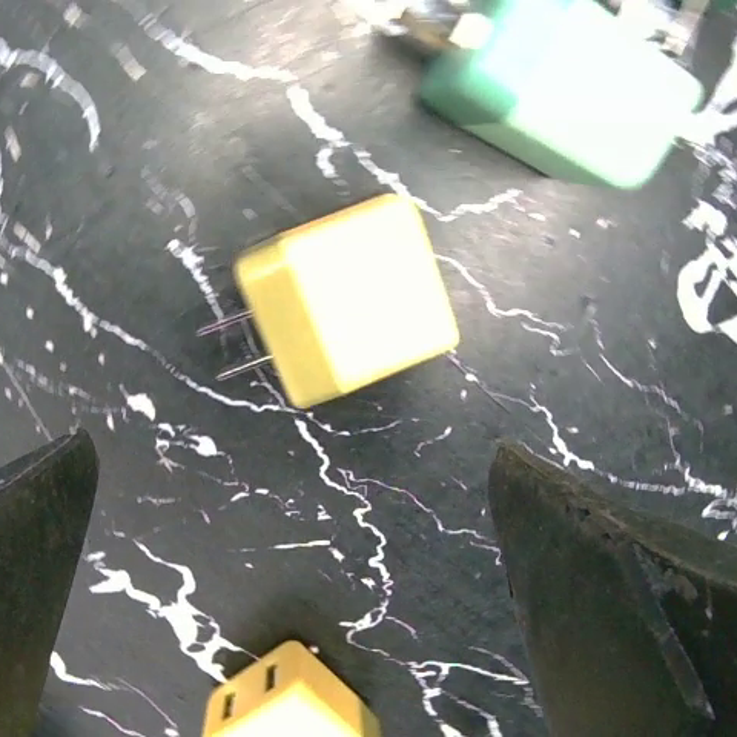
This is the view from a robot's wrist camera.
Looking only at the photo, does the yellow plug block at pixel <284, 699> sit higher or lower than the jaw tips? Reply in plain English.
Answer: In the photo, the yellow plug block at pixel <284, 699> appears lower than the jaw tips.
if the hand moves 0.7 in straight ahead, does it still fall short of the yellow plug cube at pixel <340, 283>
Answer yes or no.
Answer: yes
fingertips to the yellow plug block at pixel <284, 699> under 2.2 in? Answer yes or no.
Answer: no
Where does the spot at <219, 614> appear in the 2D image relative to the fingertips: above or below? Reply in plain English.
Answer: The spot at <219, 614> appears below the fingertips in the 2D image.
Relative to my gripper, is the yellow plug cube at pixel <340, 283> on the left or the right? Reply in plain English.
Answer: With respect to the fingers, the yellow plug cube at pixel <340, 283> is located on the right.
